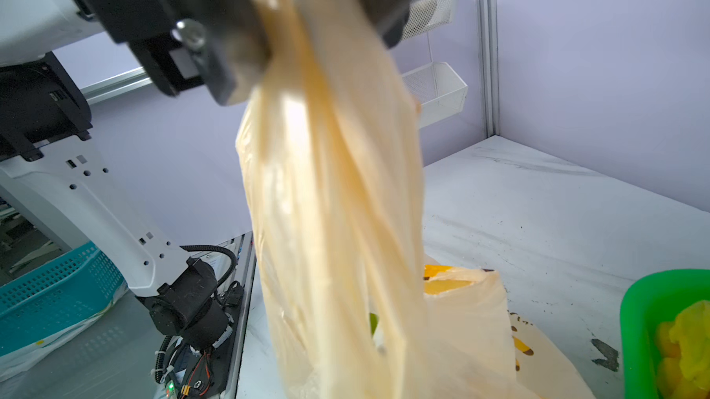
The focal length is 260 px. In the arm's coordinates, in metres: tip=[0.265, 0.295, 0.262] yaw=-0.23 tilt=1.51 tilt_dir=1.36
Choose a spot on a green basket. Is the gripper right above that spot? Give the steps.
Green basket: at (663, 293)
Spot straight below the gripper: below the picture
Gap right in the picture ≈ 0.223 m
Gap up in the picture ≈ 0.100 m
Picture right, in the arm's axes = (cos(yaw), sin(yaw)) = (cos(-0.23), sin(-0.23)) = (0.974, -0.228)
Picture up, in the arm's axes = (-sin(yaw), cos(yaw)) = (0.228, 0.974)
Move = gap right × picture right + gap up × picture up = 0.223 × (0.974, -0.228) + 0.100 × (0.228, 0.974) = (0.240, 0.047) m
Target = tip + move = (0.265, 0.295) + (0.240, 0.047) = (0.505, 0.342) m
Distance to move = √(0.240² + 0.047²) = 0.245 m
Lined up (within 0.02 m)? 0.245 ≥ 0.02, so no
